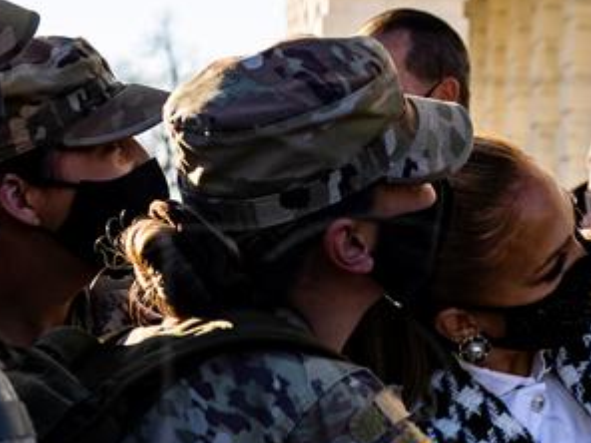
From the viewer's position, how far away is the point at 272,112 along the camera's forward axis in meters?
2.10

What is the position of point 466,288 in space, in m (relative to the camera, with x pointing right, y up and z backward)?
(0.22, -0.09, -2.57)

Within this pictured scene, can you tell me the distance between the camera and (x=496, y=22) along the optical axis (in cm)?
3474

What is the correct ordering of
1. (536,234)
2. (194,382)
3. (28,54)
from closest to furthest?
1. (194,382)
2. (536,234)
3. (28,54)

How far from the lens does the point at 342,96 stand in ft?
6.91

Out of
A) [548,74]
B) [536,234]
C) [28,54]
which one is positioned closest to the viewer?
[536,234]

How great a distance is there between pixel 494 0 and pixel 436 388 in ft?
107

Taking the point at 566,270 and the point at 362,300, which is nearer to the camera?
the point at 362,300

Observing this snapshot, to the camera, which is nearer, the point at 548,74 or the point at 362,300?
the point at 362,300

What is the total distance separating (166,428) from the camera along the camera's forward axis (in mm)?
2016

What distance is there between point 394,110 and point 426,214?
0.13m

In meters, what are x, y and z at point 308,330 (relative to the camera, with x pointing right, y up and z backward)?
(0.01, -0.12, -2.11)

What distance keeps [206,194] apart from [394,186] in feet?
0.67

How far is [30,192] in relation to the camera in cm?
300

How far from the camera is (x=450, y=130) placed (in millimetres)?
2225

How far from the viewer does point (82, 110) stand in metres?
3.02

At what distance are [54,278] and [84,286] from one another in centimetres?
6

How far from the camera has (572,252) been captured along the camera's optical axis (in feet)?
8.52

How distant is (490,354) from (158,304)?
0.59 meters

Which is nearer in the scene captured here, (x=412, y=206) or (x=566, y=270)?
(x=412, y=206)

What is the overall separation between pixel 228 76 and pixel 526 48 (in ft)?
91.3

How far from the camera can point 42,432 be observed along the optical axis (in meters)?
2.07

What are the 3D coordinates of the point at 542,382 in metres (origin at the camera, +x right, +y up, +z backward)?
(0.34, -0.22, -2.72)
